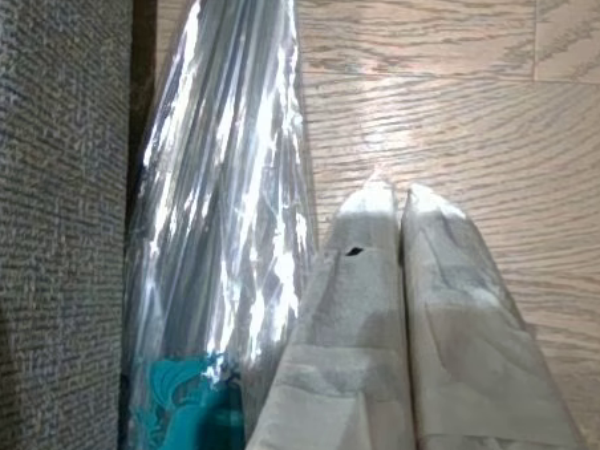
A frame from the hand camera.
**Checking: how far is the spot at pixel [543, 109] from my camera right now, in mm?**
I'd estimate 600 mm.

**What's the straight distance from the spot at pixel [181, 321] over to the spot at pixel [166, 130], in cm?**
approx 13.1 cm

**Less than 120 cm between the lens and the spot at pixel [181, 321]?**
Yes.

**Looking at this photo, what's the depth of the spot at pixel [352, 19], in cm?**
Close to 60.9 cm.

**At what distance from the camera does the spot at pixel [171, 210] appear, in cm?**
The spot at pixel [171, 210] sits about 55.1 cm away.

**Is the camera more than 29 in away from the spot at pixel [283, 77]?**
No.

